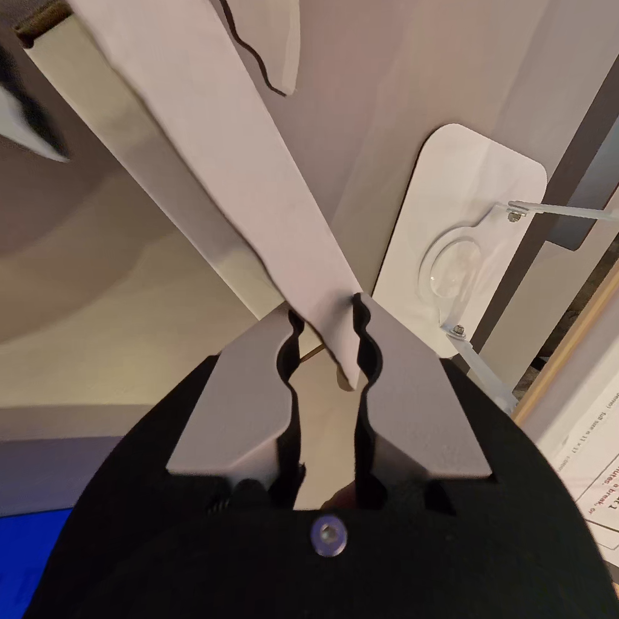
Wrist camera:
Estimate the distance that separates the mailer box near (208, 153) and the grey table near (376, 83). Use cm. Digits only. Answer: 19.4
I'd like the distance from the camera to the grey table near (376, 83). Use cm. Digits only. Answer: 22.2
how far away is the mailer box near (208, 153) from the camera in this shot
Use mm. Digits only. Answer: 87
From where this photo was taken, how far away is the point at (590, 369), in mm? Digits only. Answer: 150
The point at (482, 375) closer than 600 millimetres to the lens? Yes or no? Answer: yes
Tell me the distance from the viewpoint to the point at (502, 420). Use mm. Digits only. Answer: 70
